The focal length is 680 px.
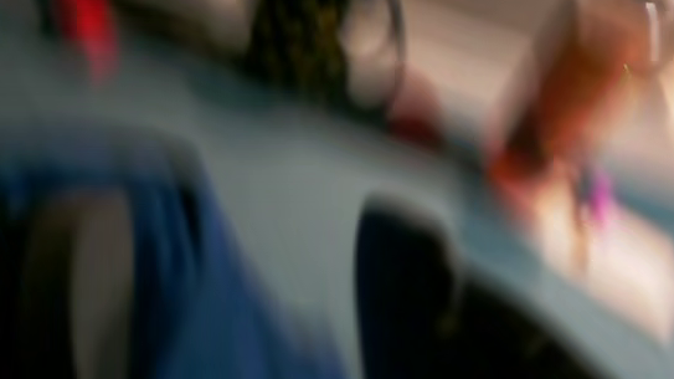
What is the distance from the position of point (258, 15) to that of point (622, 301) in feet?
1.052

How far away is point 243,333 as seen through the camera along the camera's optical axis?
0.354m

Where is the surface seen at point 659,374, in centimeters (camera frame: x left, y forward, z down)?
(-20.5, 46.2, 12.1)

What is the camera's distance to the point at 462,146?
56.0cm

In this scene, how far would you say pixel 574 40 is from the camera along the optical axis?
1.525 feet

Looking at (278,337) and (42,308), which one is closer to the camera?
(42,308)

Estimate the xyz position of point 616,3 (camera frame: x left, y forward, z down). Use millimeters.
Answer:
(-171, 472, -114)

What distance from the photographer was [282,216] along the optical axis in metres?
0.436

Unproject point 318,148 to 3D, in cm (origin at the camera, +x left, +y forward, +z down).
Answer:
(1.6, 49.6, -2.8)

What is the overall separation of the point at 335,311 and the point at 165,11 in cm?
27.7

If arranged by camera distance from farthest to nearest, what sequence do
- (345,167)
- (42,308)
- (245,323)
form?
(345,167) > (245,323) > (42,308)

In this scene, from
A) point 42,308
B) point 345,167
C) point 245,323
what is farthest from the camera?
point 345,167

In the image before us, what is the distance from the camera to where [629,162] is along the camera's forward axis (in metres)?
0.620

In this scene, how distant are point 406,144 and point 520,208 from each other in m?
0.096

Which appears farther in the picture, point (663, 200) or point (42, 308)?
point (663, 200)

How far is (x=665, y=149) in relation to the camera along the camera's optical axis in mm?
652

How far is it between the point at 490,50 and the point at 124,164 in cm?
40.0

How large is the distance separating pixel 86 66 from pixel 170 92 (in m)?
0.060

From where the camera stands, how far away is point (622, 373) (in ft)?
1.480

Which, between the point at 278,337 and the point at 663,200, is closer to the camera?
the point at 278,337

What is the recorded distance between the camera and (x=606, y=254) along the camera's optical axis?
52.6cm

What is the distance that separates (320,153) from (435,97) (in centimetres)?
14.6

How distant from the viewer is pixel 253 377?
338 mm
